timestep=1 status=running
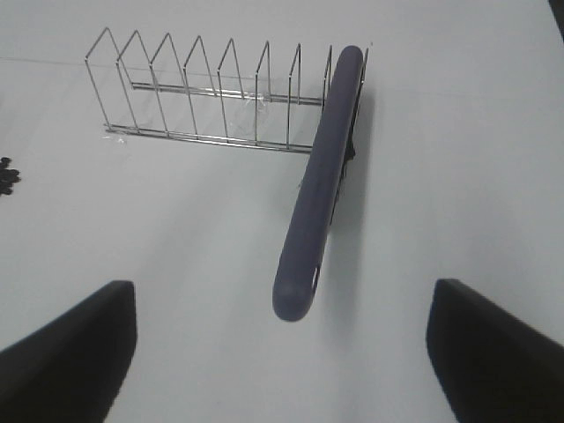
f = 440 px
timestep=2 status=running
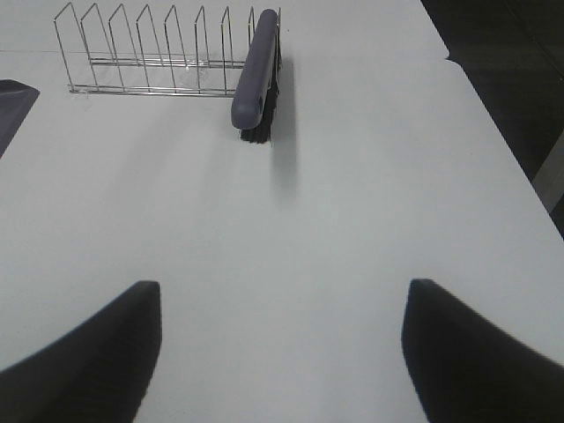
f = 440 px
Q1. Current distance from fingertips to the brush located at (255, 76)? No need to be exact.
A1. 360 millimetres

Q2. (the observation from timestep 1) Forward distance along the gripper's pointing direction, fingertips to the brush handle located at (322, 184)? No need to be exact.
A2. 211 millimetres

